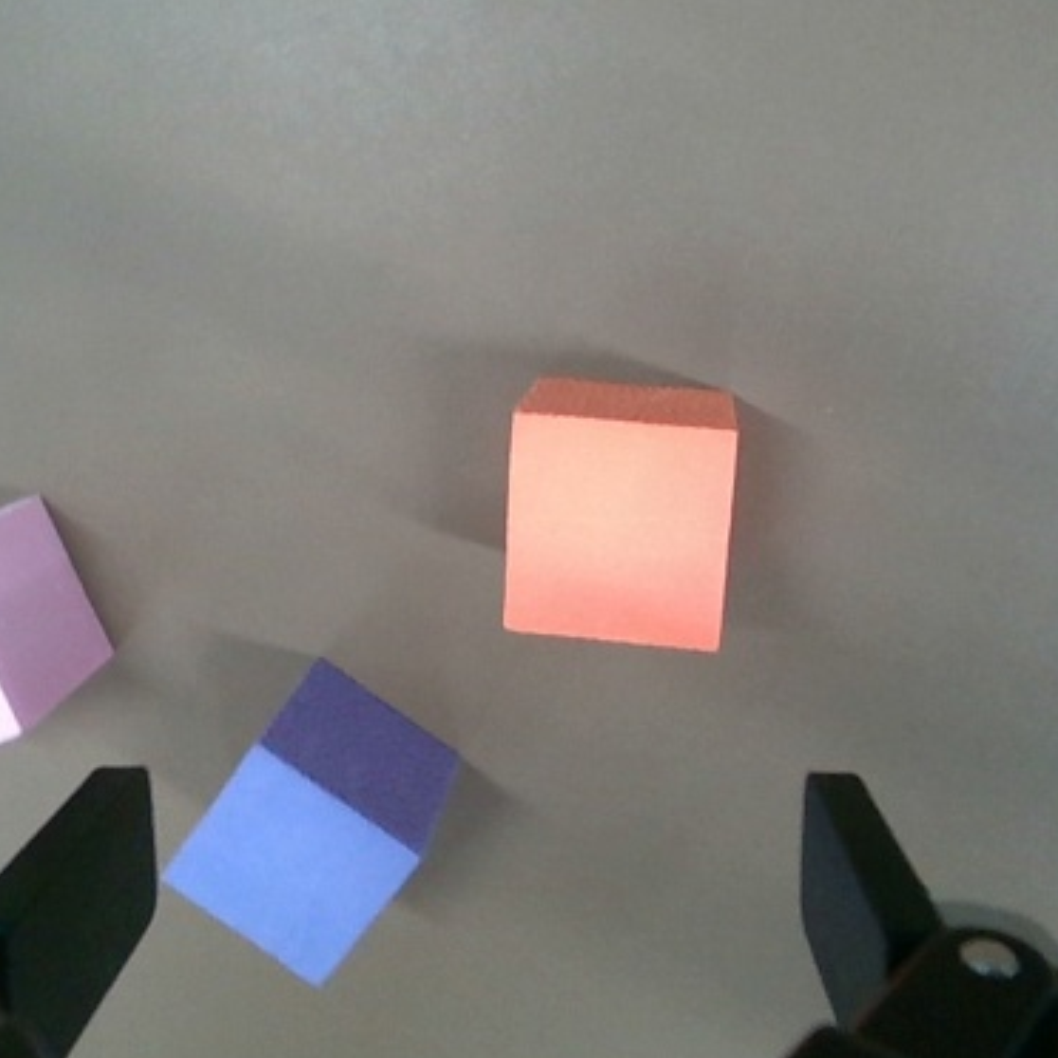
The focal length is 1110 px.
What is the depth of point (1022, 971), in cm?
10.2
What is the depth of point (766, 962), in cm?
38.8
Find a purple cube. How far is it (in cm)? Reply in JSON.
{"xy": [319, 826], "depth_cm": 32.5}
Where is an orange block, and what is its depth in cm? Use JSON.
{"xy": [624, 465], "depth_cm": 29.1}
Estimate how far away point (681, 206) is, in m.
0.334
